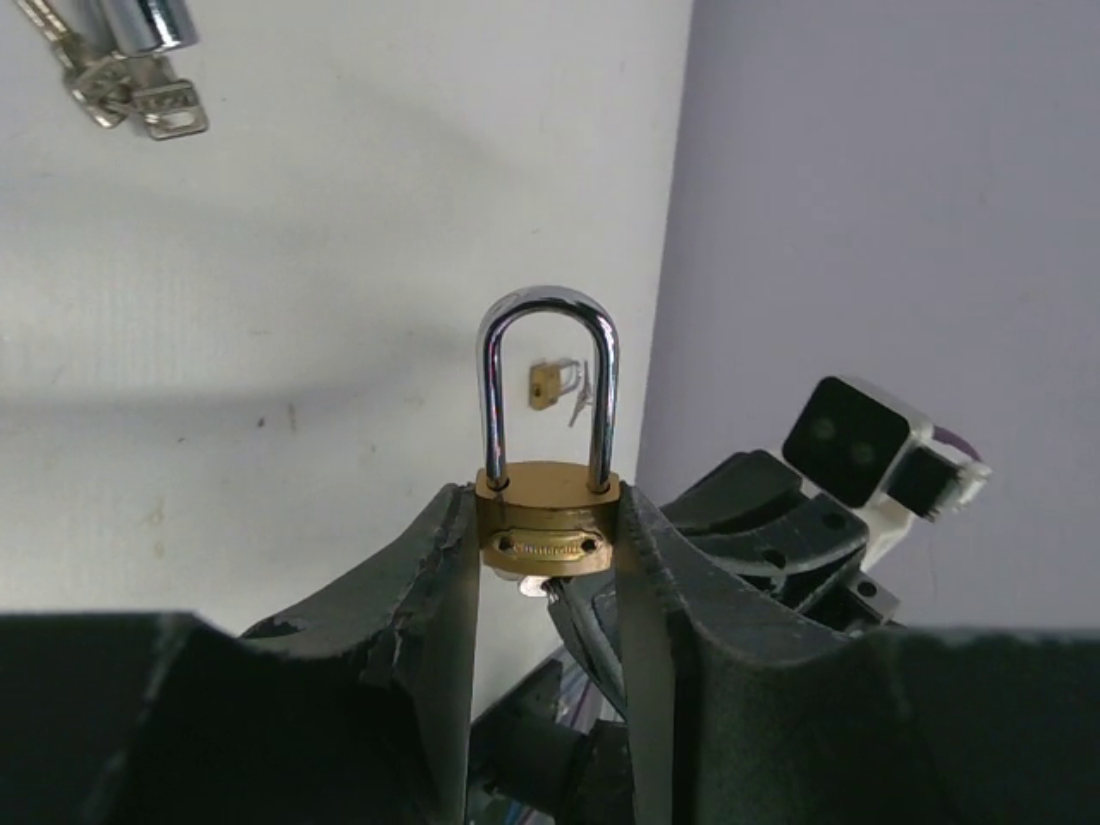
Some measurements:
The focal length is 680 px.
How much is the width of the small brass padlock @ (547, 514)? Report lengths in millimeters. Close to 26 millimeters.
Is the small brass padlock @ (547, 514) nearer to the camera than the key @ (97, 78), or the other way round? The small brass padlock, it seems.
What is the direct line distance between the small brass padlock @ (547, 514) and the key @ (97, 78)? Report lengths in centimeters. That's roughly 18.6 centimeters.
